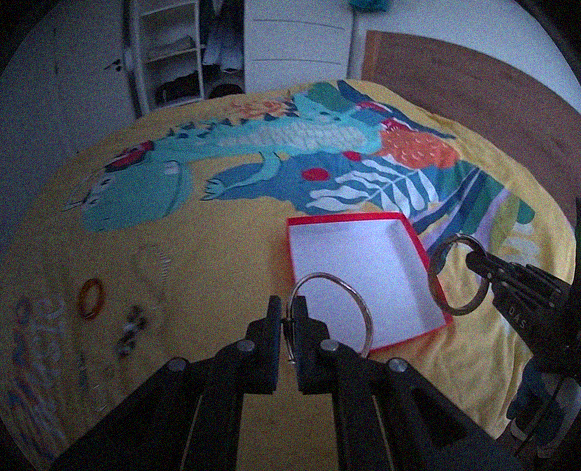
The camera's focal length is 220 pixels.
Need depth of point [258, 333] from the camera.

roughly 8.7 cm

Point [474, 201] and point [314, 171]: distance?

roughly 38.8 cm

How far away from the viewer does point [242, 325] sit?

roughly 26.3 cm

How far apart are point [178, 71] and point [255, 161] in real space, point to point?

roughly 150.7 cm

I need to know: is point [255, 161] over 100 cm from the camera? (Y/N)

N

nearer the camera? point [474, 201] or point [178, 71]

point [474, 201]

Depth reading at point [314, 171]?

roughly 48.1 cm

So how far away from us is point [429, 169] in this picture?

roughly 46.2 cm

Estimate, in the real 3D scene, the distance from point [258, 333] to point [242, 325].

roughly 19.4 cm

